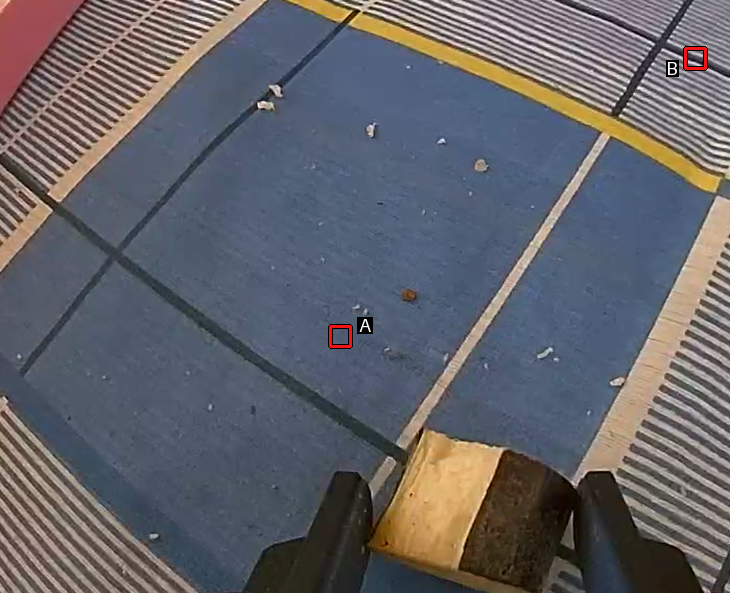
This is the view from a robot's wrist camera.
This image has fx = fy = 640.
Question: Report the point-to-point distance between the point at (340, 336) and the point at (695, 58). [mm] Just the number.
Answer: 145

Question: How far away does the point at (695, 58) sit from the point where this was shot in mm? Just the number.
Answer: 180

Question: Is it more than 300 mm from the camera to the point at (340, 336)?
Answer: no

